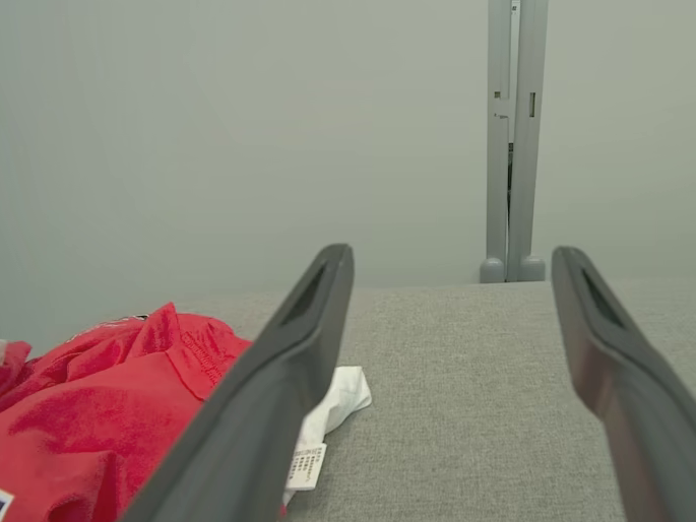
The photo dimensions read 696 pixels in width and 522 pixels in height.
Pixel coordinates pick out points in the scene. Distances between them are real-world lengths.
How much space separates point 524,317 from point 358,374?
0.157 m

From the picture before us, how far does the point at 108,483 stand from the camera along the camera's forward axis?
8.19 inches

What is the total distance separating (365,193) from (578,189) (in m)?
0.330

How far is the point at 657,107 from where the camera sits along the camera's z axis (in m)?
0.648

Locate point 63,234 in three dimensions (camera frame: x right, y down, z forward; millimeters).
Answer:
(-430, -43, 833)

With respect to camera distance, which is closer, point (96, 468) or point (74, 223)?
point (96, 468)

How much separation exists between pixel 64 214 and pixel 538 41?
743 millimetres

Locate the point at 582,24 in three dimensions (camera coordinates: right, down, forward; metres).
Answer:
(0.317, -0.324, 0.616)

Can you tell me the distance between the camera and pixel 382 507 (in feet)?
0.855

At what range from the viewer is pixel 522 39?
2.086ft

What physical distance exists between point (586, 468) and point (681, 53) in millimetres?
638

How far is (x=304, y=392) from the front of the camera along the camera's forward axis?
3.23 inches

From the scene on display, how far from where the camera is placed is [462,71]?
666 mm

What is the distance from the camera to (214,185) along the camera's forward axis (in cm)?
77.5

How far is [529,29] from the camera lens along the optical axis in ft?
2.064

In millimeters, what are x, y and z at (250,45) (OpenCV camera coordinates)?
(-130, -292, 684)

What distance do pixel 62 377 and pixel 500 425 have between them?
9.89 inches

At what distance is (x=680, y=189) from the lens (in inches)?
27.34

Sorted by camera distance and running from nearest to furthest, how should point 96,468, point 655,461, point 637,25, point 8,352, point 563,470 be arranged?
point 655,461
point 96,468
point 563,470
point 8,352
point 637,25

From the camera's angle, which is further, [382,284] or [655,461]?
[382,284]

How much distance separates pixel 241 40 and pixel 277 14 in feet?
0.199

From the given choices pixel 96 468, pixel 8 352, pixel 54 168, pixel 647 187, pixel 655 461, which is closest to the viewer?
pixel 655 461

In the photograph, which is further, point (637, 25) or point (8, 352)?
point (637, 25)
